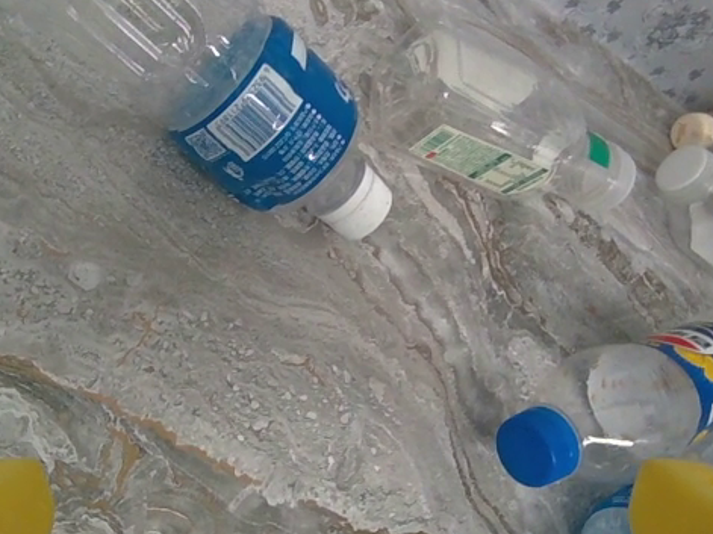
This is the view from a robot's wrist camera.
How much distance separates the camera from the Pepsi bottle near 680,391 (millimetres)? 277 millimetres.
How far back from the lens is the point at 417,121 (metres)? 0.277 metres.
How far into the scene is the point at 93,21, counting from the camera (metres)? 0.174 metres.
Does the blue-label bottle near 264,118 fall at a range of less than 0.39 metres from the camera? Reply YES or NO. YES.
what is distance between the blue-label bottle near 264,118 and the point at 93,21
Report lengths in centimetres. 5.9 centimetres.
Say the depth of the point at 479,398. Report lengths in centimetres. 28.7 centimetres.
